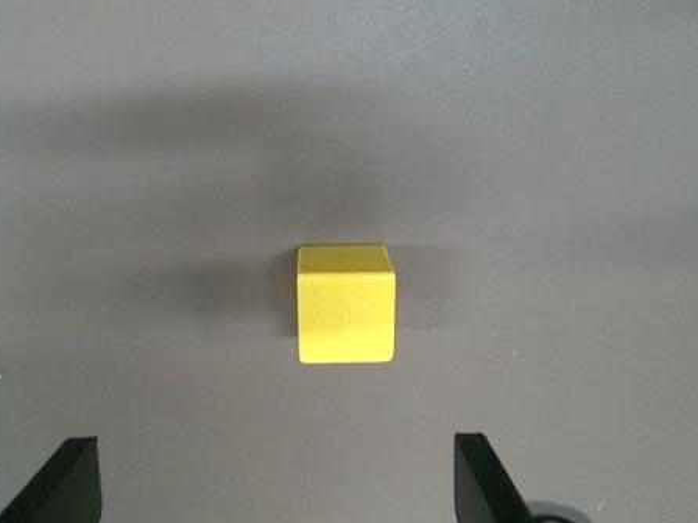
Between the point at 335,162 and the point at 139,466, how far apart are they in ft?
0.768

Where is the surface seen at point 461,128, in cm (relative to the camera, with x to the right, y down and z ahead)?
(6.2, -7.3, 33.1)

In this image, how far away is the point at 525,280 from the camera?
363 millimetres

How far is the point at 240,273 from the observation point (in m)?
0.351

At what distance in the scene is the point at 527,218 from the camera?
350 millimetres

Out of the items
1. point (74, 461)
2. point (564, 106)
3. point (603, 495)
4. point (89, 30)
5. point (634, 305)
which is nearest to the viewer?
point (74, 461)

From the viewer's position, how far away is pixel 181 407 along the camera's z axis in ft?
1.238

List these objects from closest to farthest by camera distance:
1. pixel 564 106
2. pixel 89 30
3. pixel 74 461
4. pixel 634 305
pixel 74 461 < pixel 89 30 < pixel 564 106 < pixel 634 305

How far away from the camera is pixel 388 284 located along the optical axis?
1.024ft

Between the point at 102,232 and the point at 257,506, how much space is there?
0.679ft

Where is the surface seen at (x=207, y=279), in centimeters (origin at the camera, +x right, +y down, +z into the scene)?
(-8.3, 1.0, 35.1)

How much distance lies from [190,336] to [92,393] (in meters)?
0.074

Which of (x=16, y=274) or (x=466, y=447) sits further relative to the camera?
(x=16, y=274)

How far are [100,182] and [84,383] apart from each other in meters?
0.128

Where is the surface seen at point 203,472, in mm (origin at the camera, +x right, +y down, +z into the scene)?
(-95, 137, 394)

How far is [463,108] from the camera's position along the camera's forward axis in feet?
1.074

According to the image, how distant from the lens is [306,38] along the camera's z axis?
31.0 cm

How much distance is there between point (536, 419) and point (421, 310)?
108mm

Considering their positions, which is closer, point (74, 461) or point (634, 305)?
point (74, 461)

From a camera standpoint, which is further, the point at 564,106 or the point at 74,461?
the point at 564,106

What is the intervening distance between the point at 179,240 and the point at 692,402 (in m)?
0.335

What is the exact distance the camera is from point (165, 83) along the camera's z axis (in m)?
0.313

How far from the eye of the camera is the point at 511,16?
31.3cm
